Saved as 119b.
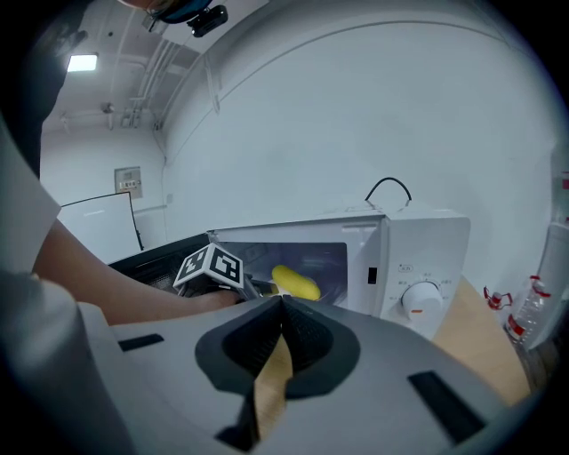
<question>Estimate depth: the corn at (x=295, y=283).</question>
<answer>11.8 inches</answer>
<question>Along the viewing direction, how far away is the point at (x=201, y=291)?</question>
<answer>6.4 inches</answer>
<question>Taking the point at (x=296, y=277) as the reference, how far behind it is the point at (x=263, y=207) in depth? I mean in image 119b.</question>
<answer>21.4 inches</answer>
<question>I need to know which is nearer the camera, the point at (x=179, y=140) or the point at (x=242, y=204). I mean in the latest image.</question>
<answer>the point at (x=242, y=204)</answer>
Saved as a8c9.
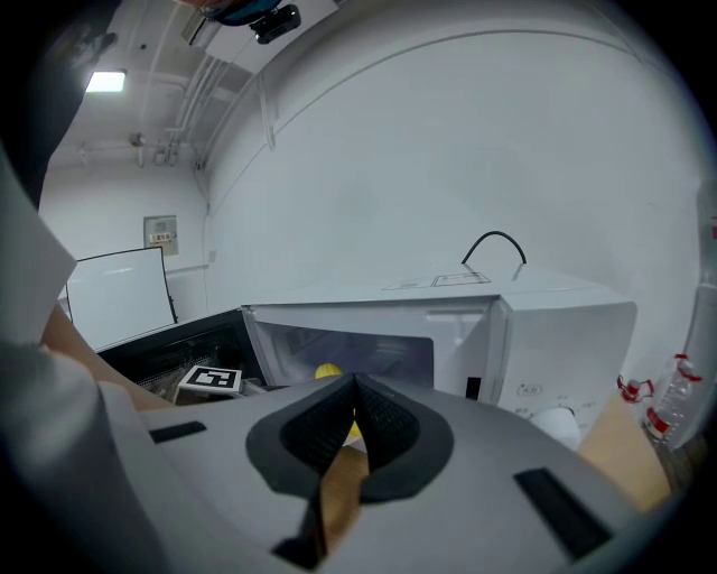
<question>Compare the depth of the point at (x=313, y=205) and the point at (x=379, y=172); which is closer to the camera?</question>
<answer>the point at (x=379, y=172)</answer>
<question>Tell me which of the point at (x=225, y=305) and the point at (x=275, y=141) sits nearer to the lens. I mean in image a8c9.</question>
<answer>the point at (x=275, y=141)</answer>
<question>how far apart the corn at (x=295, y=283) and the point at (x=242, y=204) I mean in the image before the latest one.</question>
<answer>31.2 inches</answer>
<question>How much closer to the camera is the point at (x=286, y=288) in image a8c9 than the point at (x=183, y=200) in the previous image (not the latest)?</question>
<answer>17.5 inches</answer>
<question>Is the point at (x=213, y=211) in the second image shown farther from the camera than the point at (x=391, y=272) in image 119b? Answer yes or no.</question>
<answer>yes</answer>
